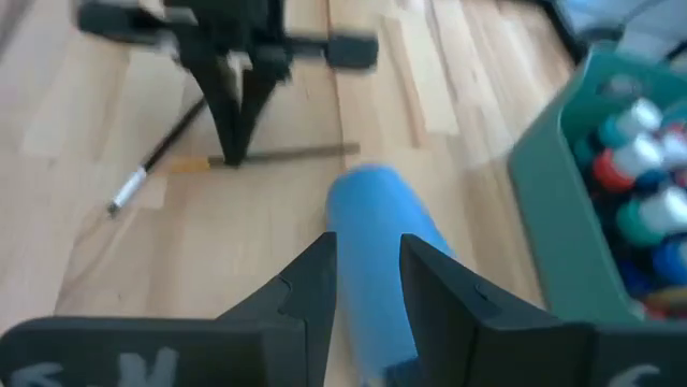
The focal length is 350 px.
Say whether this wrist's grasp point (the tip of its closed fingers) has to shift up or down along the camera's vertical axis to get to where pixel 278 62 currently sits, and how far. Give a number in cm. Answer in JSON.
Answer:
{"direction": "up", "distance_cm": 10.2}

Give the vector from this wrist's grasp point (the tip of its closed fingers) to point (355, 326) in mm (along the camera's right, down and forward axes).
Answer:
(-2, 55, 86)

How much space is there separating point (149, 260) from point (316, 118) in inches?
7.06

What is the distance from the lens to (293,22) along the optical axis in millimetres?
376

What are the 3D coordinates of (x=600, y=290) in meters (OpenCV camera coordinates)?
(0.183, 0.067, 0.242)

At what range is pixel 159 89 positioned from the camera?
0.935ft

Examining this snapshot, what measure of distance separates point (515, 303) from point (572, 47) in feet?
2.021

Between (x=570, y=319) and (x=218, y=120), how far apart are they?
0.989 feet

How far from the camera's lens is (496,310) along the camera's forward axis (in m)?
0.062

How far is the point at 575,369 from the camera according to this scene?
0.131ft

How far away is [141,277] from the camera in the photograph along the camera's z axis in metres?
0.216

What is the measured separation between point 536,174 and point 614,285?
0.118 meters

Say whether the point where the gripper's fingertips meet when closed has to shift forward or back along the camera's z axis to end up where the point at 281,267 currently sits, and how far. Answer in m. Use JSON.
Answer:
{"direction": "forward", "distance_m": 0.137}

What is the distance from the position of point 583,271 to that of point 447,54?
297 mm

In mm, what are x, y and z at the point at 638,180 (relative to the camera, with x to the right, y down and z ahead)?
(253, -13, 292)

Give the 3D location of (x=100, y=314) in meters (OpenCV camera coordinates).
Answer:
(-0.140, 0.069, 0.200)

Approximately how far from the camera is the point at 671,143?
29.2 centimetres

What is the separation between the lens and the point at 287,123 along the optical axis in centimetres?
30.8

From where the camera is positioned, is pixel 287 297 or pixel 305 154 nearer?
pixel 287 297

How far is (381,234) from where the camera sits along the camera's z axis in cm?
20.9

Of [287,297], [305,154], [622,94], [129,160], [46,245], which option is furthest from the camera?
[622,94]

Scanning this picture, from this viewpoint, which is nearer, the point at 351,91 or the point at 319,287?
the point at 319,287

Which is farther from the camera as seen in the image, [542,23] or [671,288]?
[542,23]

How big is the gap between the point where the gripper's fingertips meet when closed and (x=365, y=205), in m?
0.114

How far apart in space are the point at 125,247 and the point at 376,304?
16.3 cm

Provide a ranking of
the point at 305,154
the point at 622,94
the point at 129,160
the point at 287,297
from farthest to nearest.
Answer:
the point at 622,94 > the point at 305,154 > the point at 129,160 > the point at 287,297

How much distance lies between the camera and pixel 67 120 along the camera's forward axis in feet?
0.819
